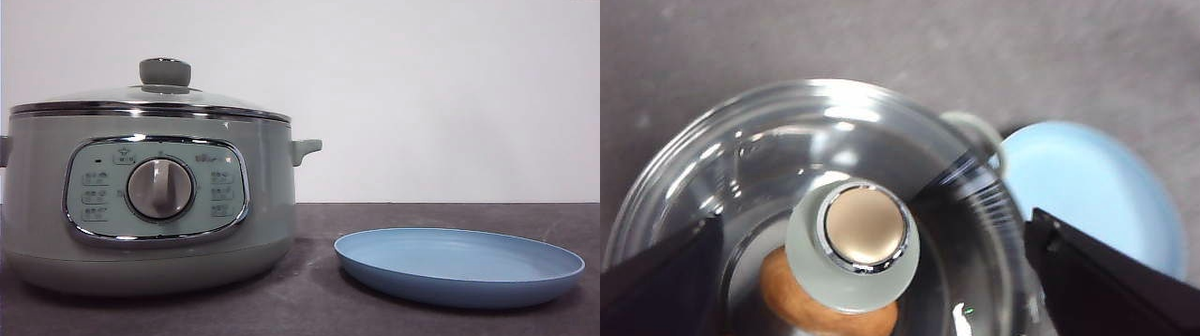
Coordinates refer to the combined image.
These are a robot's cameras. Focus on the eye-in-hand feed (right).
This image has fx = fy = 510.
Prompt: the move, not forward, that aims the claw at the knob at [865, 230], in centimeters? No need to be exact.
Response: Left 0 centimetres, down 6 centimetres.

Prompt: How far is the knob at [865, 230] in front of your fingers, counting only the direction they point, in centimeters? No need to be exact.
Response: 10 centimetres.

